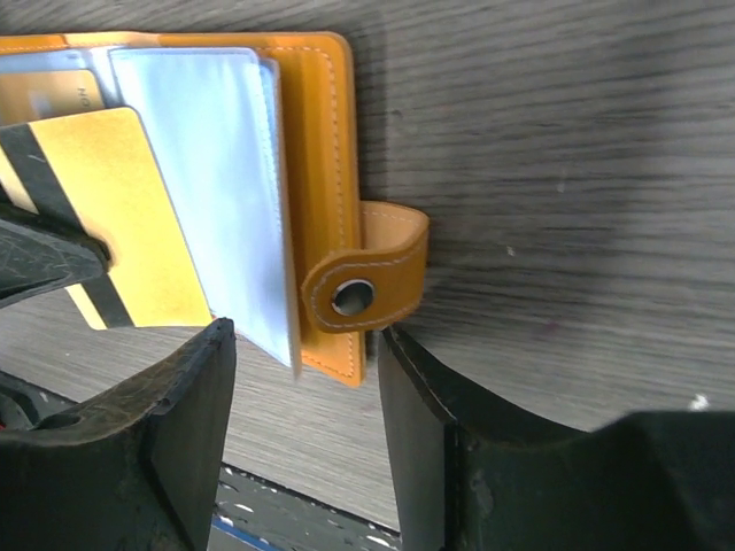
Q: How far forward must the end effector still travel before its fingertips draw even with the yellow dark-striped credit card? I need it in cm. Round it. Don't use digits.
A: Four centimetres.
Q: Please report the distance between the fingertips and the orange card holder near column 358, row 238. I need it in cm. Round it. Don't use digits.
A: Four centimetres.
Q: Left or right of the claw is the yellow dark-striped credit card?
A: Left.
